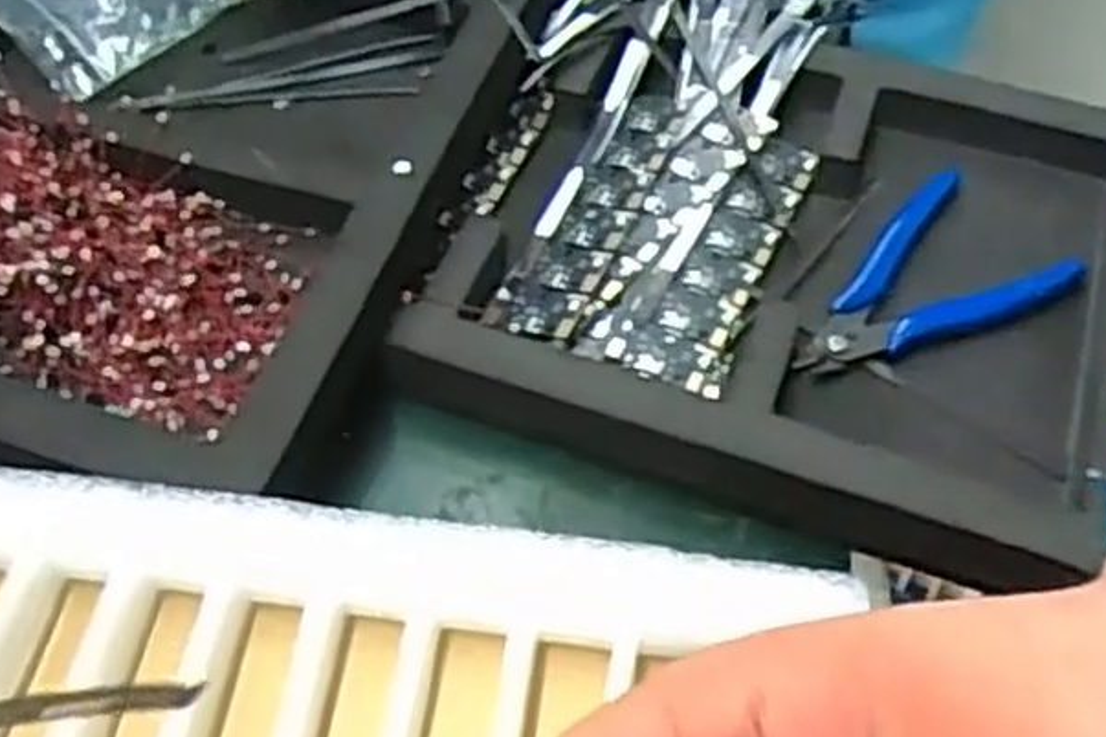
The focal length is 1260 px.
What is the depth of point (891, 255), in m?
0.45
